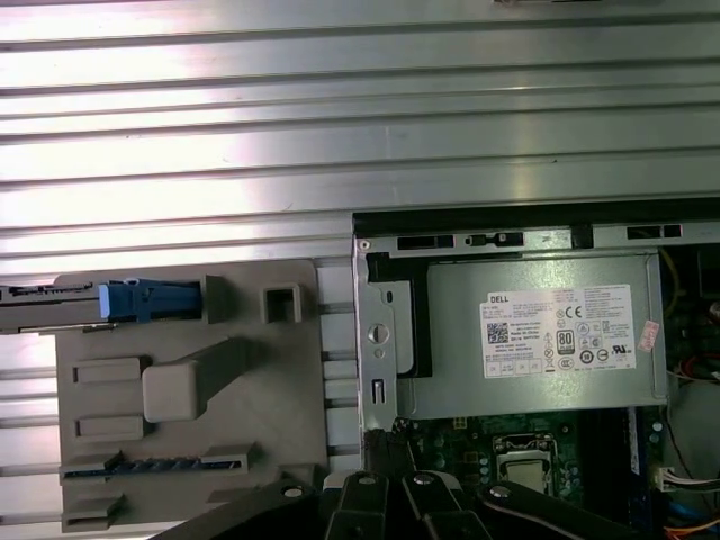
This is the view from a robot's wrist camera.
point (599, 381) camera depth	220mm
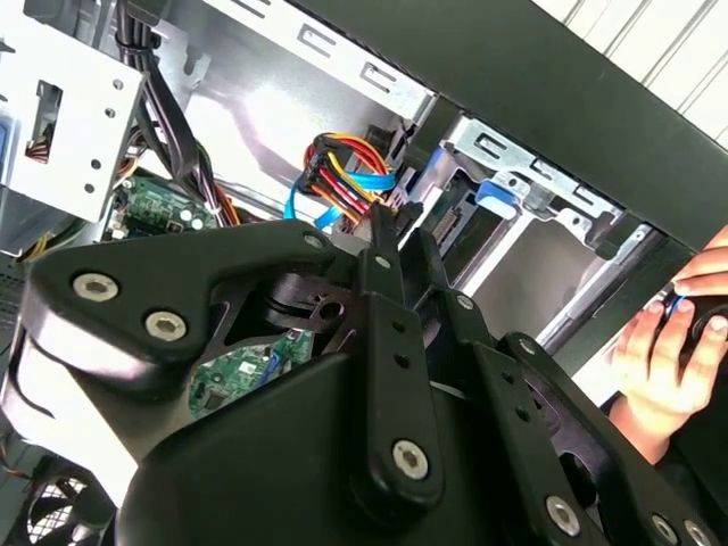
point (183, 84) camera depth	240mm
